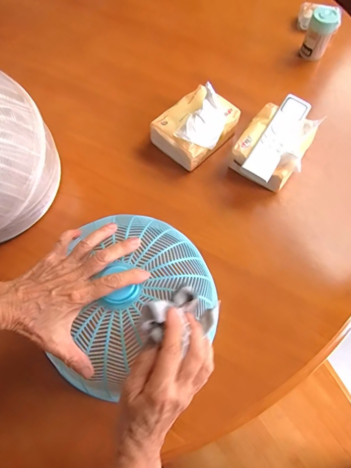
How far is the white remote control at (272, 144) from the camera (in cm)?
54.6
